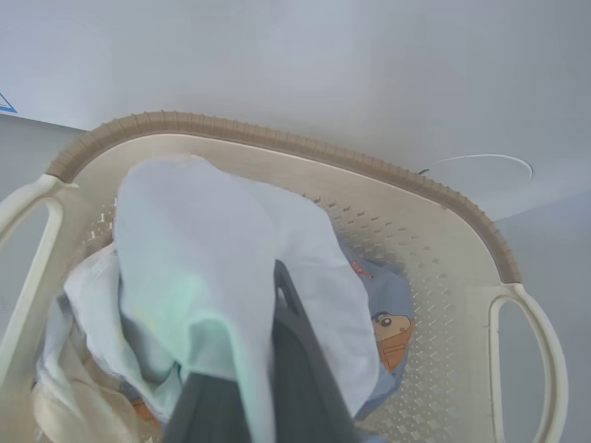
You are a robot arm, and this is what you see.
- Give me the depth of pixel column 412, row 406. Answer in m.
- 0.244 meters.
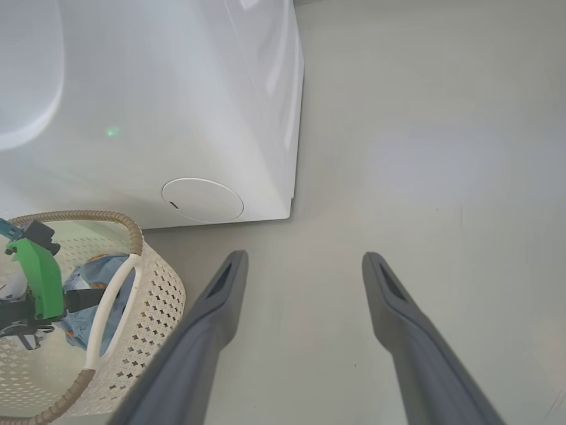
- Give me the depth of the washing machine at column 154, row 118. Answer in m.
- 0.274 meters.
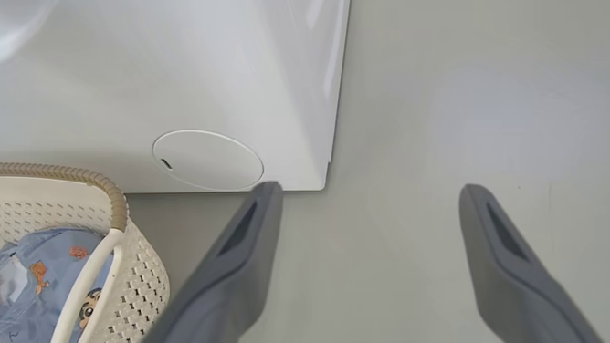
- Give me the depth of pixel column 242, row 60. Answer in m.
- 0.328 meters.
